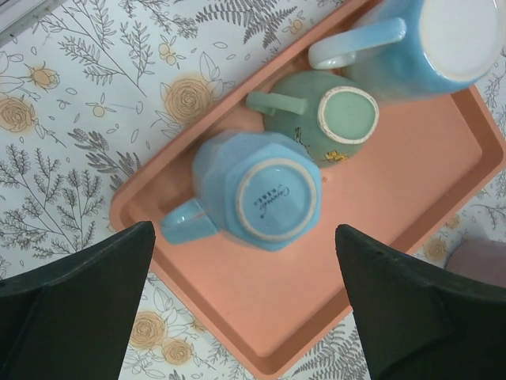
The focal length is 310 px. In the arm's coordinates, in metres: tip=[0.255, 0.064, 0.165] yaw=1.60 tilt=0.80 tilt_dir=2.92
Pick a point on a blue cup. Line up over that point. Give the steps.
Blue cup: at (257, 181)
Going straight down, the gripper lands at: (234, 221)
Gap right in the picture ≈ 0.012 m
Gap up in the picture ≈ 0.022 m
Picture right, in the arm's axes = (cos(yaw), sin(yaw)) = (cos(1.60), sin(1.60)) = (-0.029, 1.000)
Picture up, in the arm's axes = (-sin(yaw), cos(yaw)) = (-1.000, -0.029)
Move = gap right × picture right + gap up × picture up = 0.012 × (-0.029, 1.000) + 0.022 × (-1.000, -0.029) = (-0.022, 0.011) m
Target = tip + move = (0.255, 0.064) + (-0.022, 0.011) = (0.233, 0.075) m
Length of the move = √((-0.022)² + 0.011²) = 0.025 m
Lined up before moving (within 0.02 m)? 0.025 ≥ 0.02, so no
